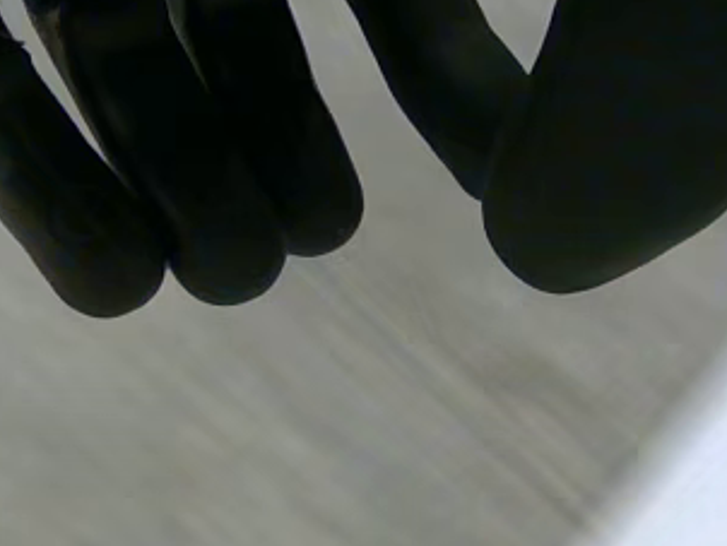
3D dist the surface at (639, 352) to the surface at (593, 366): 31 mm.
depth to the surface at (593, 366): 567 mm.
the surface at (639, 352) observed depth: 573 mm.
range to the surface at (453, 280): 556 mm.
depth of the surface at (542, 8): 605 mm.
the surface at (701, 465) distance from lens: 569 mm.
